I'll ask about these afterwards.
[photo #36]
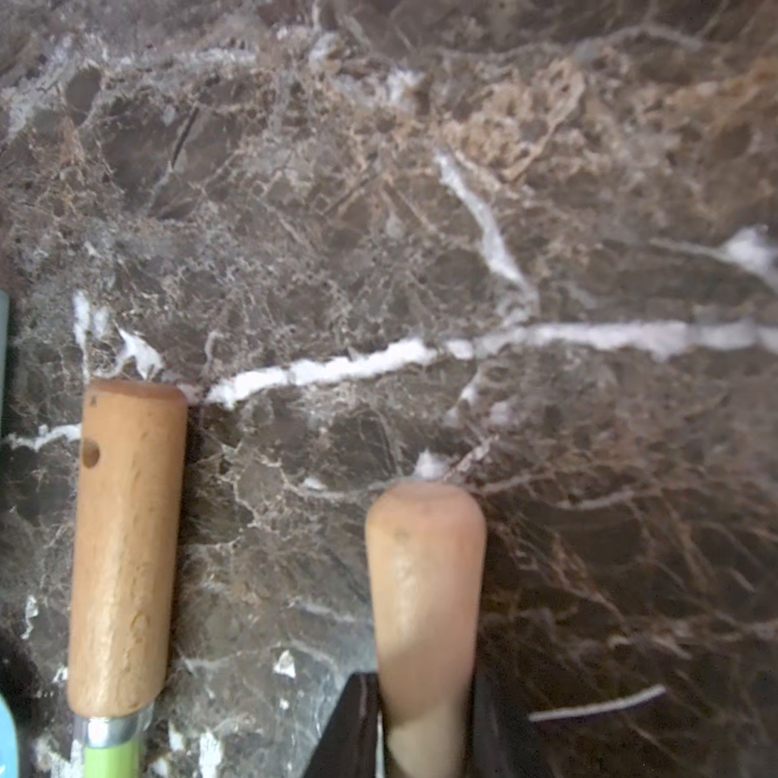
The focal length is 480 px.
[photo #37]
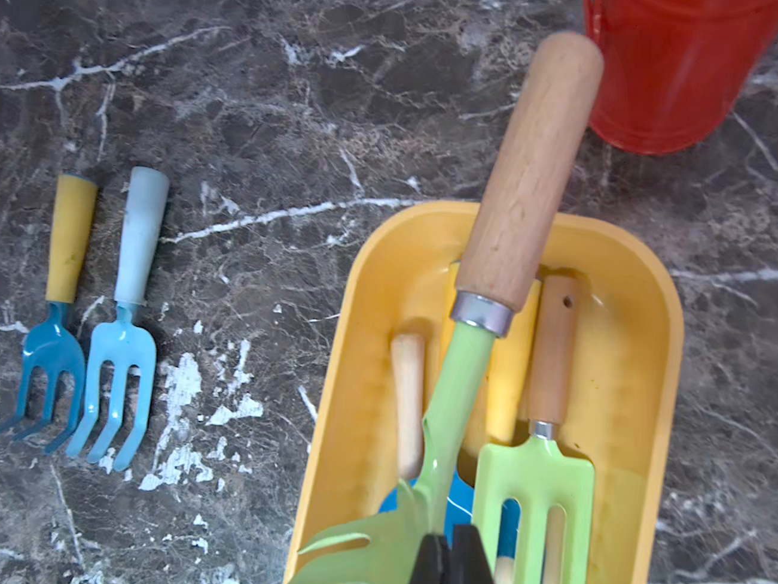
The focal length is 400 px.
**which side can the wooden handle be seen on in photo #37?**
Right.

